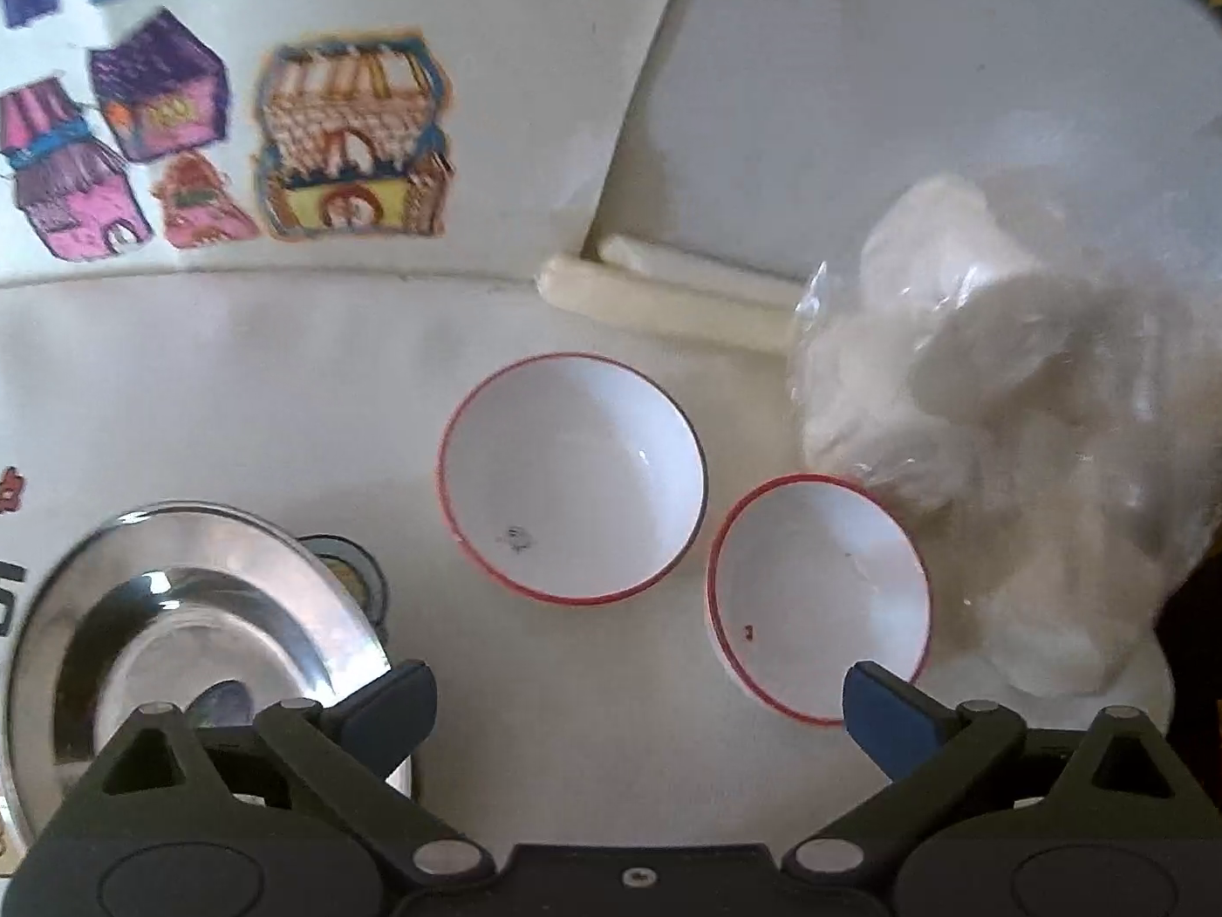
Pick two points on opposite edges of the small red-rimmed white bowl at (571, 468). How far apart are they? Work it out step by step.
Actual size: about 8.8 cm
Opposite edges: (469, 394), (676, 563)
Apparent size = sqrt((676 - 469)^2 + (563 - 394)^2) = 267 px
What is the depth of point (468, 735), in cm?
20.8
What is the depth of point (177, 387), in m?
0.220
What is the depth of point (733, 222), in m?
0.251
